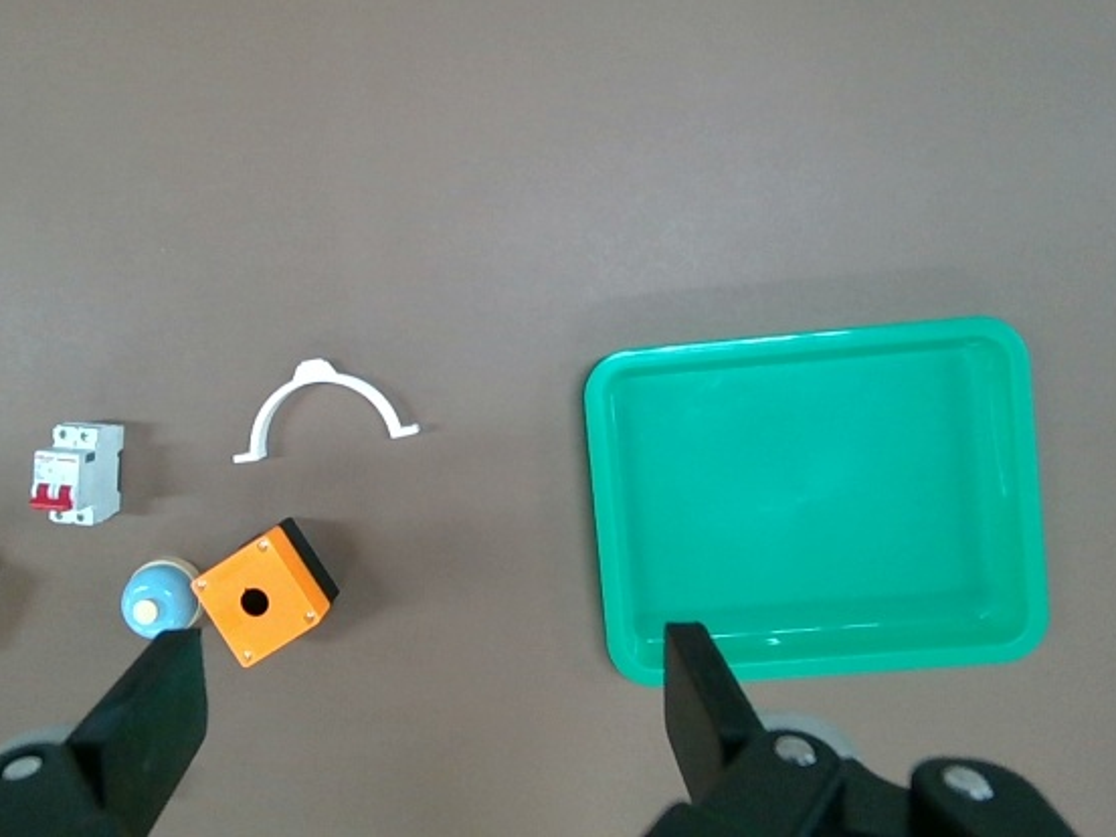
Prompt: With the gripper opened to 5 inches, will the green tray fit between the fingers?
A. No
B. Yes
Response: A.

